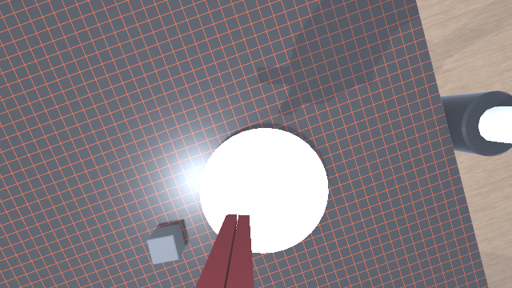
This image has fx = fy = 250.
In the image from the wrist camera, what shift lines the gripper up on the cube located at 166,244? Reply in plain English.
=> 106 millimetres to the left and 105 millimetres down, roughly.
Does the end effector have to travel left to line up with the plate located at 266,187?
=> No
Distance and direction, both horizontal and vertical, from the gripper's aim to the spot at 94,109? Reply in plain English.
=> 207 millimetres to the left and 71 millimetres up, then it's aligned.
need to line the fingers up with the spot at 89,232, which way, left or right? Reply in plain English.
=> Going by the photo, left.
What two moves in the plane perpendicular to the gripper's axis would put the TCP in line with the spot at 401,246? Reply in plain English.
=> You'd go 233 millimetres to the right and 134 millimetres down.
